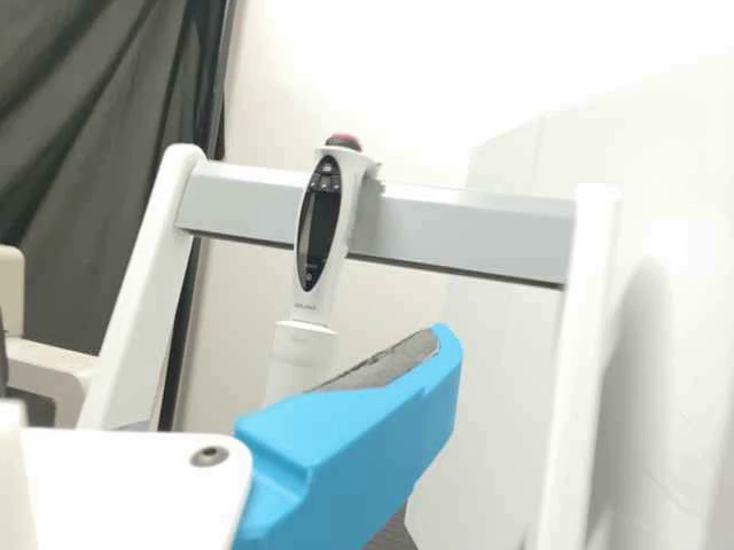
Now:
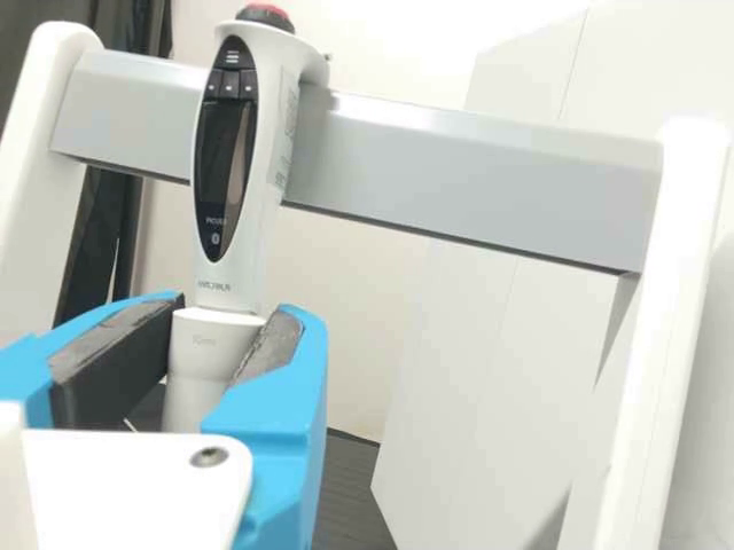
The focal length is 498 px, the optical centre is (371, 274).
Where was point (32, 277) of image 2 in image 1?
[158, 311]
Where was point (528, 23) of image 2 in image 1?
[526, 117]
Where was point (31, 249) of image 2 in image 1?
[159, 291]
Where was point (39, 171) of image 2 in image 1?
[167, 239]
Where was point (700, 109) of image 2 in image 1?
[616, 178]
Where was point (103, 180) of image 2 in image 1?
hidden
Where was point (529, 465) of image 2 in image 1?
[525, 460]
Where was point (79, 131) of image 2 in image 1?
[194, 212]
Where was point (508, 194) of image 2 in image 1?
[477, 237]
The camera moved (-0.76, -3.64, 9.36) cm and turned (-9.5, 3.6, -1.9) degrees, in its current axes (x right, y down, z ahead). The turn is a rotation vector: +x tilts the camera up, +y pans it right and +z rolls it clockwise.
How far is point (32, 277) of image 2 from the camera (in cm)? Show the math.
Match in image 1: (158, 311)
Lens distortion: small
Corrected for the turn = (158, 311) rotated by (9.5, -3.6, 1.9) degrees = (119, 220)
Disparity in x = 119 - 32 = 87 px
Pixels from centre = 119 - 371 = -252 px
Depth = (focal length * move right - pixels from centre * move ahead) / disparity = (498 * (-0.76) - (-252) * 9.36) / 87 = (-378.48 - (-2358.72)) / 87 = 1980.24 / 87 = 22.8 cm
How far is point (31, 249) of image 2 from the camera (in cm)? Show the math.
Match in image 1: (159, 291)
Lens distortion: small
Corrected for the turn = (159, 291) rotated by (9.5, -3.6, 1.9) degrees = (120, 199)
Disparity in x = 120 - 31 = 89 px
Pixels from centre = 120 - 371 = -251 px
Depth = (focal length * move right - pixels from centre * move ahead) / disparity = (498 * (-0.76) - (-251) * 9.36) / 89 = (-378.48 - (-2349.36)) / 89 = 1970.88 / 89 = 22.1 cm
